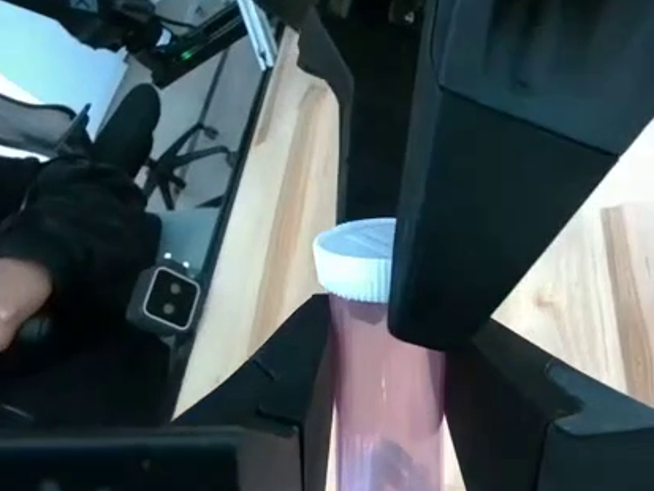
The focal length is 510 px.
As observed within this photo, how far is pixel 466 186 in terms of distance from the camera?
2.61 inches

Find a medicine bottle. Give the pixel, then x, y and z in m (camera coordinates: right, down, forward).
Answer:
(374,412), at (0.008, 0.028, 0.086)

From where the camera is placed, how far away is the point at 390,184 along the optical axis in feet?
0.405

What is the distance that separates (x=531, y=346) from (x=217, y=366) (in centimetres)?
34.9

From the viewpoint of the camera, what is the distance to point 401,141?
12.5 centimetres

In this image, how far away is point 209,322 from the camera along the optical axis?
434 mm

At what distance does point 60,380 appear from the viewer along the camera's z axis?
0.456 metres

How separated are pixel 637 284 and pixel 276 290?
0.809 ft

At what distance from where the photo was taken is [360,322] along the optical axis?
0.083 meters

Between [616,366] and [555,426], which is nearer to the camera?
[555,426]

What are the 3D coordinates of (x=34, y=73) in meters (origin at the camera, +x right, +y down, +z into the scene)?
(-1.178, -0.692, 2.088)

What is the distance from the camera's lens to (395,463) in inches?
3.48

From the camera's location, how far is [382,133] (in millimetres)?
124

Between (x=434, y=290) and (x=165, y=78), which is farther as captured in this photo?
(x=165, y=78)

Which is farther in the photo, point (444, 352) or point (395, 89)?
point (395, 89)

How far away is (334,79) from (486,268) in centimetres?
7.8

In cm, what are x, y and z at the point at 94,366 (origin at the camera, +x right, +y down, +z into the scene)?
(-20.8, 10.8, 47.1)

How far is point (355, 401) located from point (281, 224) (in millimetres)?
353
